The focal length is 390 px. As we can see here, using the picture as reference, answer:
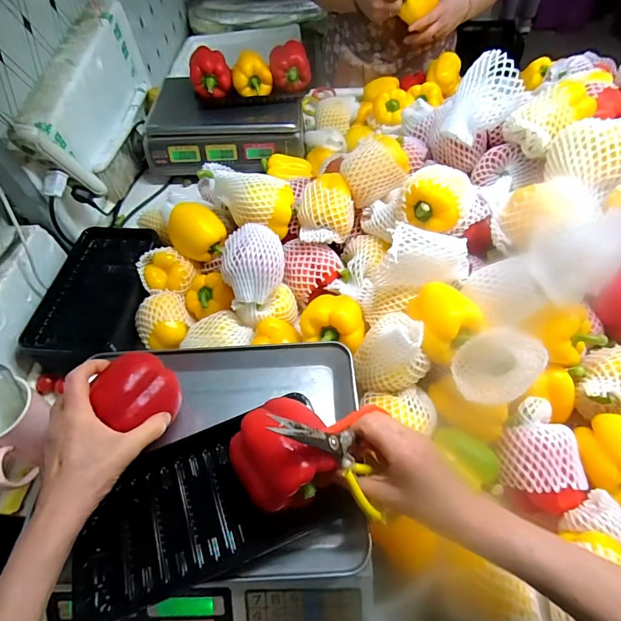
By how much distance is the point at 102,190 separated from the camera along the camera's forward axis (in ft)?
2.33

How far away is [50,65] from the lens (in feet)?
2.53

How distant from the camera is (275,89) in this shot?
852mm

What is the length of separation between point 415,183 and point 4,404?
59.0cm

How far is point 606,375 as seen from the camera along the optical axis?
0.48 metres

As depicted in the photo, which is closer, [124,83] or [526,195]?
[526,195]

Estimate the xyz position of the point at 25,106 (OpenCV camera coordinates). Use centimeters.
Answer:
(-50.9, -36.3, 70.3)

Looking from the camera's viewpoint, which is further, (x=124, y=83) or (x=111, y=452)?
(x=124, y=83)

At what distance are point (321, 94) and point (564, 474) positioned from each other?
1.05 meters

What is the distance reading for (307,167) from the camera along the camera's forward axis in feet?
2.69

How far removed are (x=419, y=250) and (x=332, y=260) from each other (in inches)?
5.94

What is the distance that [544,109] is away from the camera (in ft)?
1.83

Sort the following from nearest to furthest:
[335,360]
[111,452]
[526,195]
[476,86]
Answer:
1. [111,452]
2. [335,360]
3. [526,195]
4. [476,86]

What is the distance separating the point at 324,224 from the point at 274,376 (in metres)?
0.26

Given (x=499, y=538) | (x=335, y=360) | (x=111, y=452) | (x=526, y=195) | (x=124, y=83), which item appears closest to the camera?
(x=499, y=538)

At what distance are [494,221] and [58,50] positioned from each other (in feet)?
2.94

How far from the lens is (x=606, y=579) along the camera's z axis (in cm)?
27.9

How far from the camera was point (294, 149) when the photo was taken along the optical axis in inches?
33.04

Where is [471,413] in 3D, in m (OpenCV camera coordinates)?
(0.202, 0.129, 0.493)

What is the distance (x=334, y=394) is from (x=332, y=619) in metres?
0.21

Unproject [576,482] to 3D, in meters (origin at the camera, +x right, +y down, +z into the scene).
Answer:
(0.286, 0.185, 0.423)

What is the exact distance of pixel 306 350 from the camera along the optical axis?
0.48 metres

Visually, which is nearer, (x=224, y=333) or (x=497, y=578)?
(x=497, y=578)
